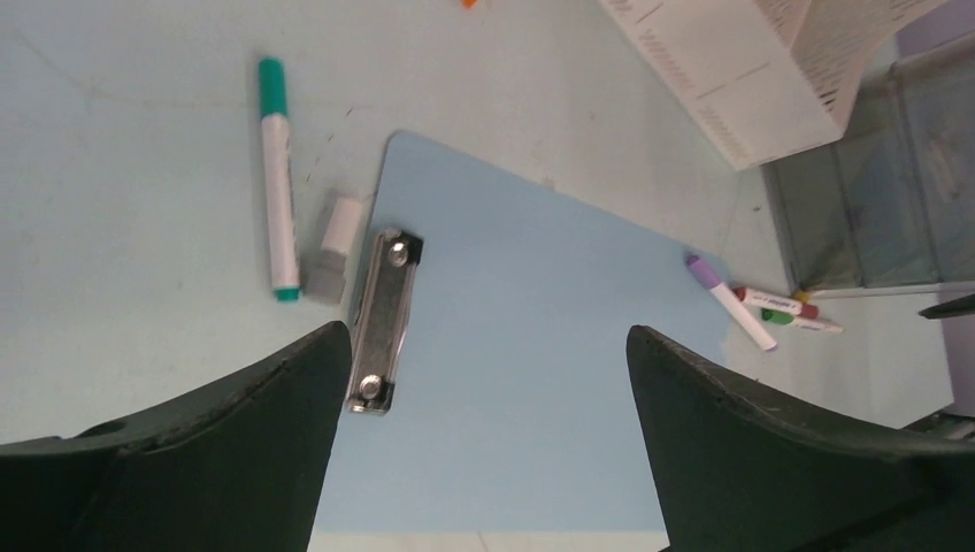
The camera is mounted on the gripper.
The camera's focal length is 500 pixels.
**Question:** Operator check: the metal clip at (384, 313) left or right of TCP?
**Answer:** Left.

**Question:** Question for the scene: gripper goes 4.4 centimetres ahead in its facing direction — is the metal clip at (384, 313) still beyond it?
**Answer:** Yes.

